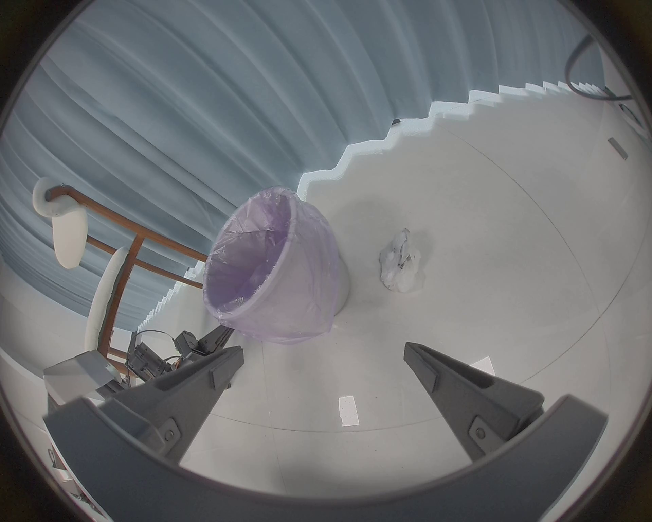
What's the depth of point [448, 284] in this frame? 28.8 cm
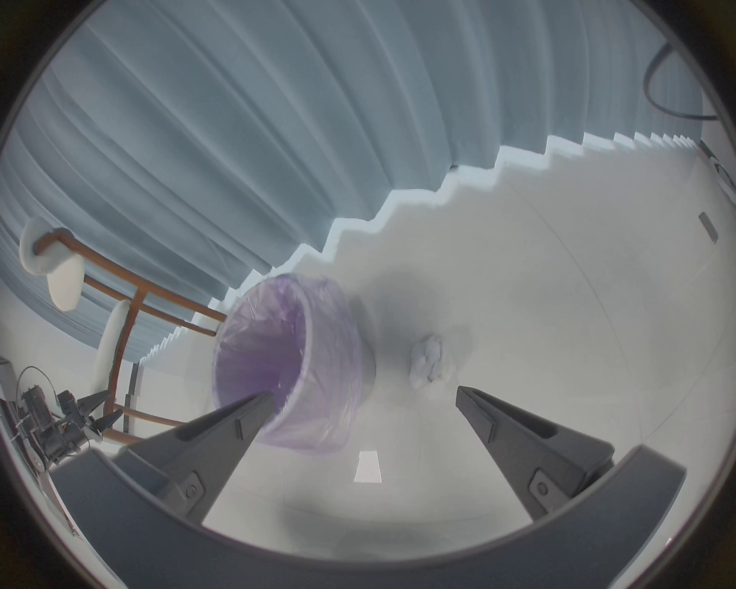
What's the depth of point [300, 392] in this frame? 18.5 cm
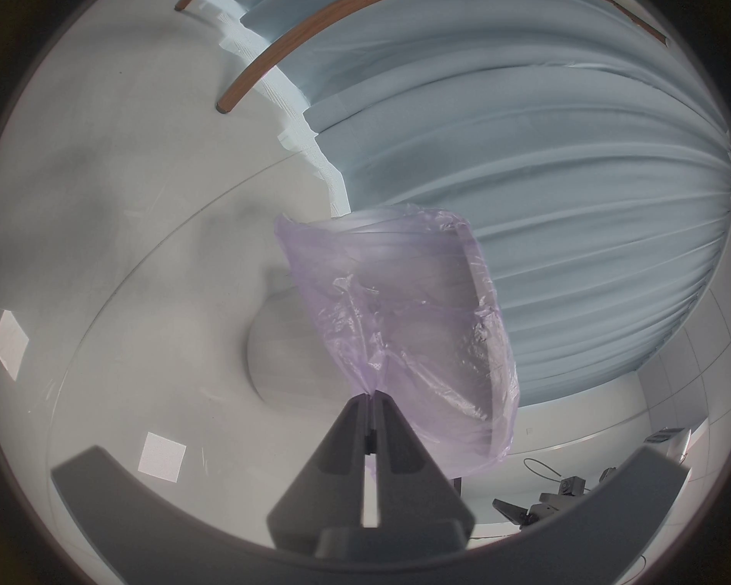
What's the depth of point [473, 345] in this frame? 8.9 cm
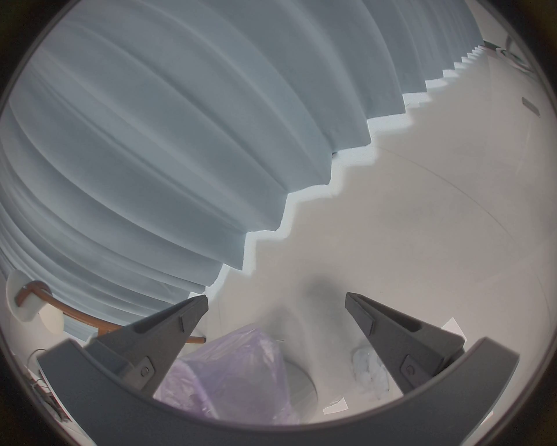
What's the depth of point [300, 170] in this frame? 39.7 cm
